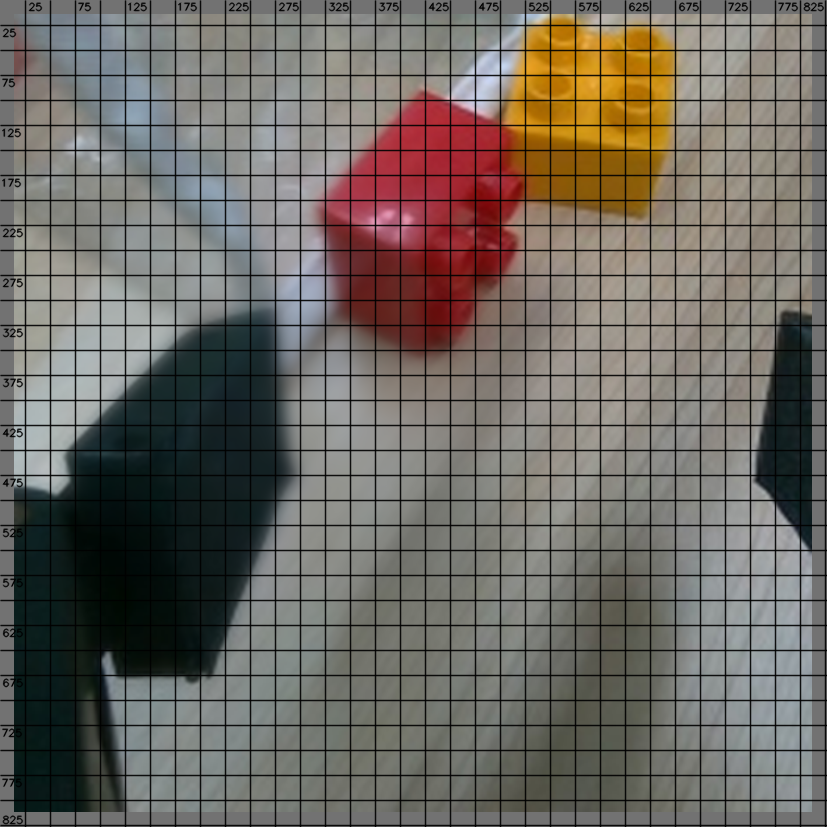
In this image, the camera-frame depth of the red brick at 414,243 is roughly 118 mm.
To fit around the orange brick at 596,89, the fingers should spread 31 mm.
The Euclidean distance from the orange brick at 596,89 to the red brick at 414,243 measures 60 mm.
